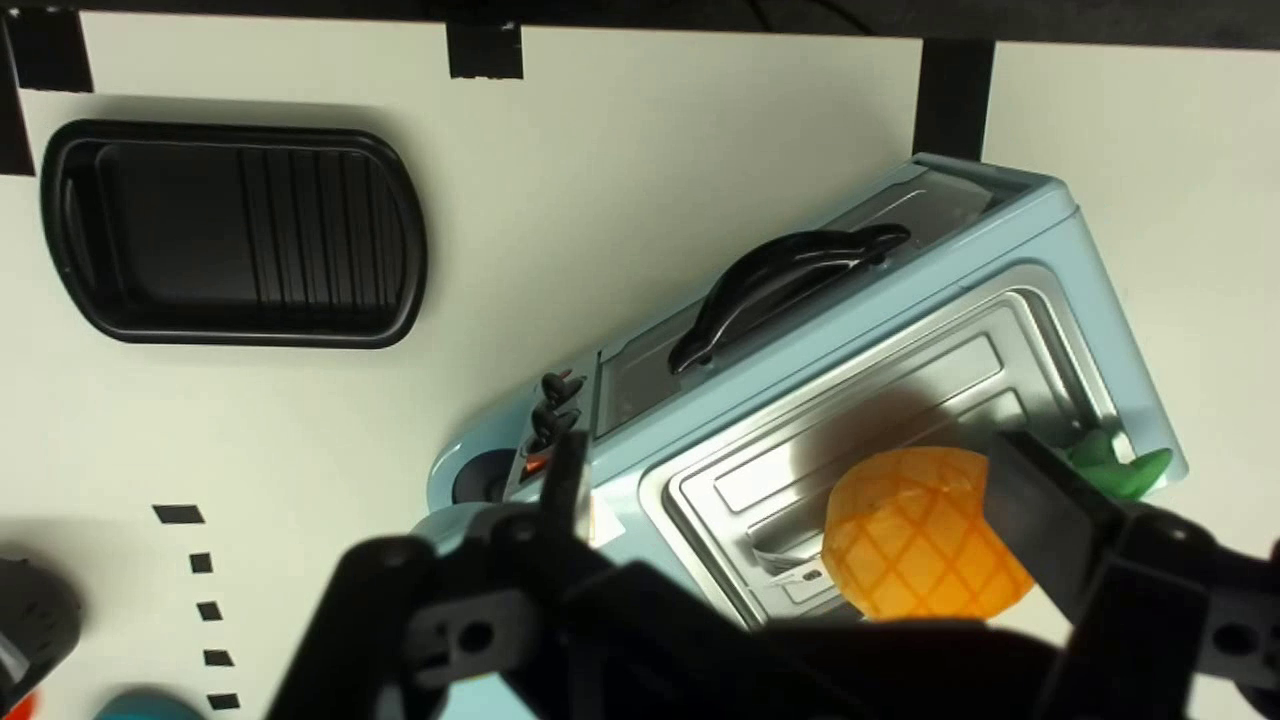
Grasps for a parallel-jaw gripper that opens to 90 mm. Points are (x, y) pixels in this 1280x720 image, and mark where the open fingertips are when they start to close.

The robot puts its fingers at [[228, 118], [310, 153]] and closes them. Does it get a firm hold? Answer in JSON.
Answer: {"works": false, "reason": "too_narrow"}

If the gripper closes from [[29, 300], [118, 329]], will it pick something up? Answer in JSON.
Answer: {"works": false, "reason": "finger_hits_object"}

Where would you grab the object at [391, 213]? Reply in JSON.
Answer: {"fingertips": [[256, 291], [262, 351]]}

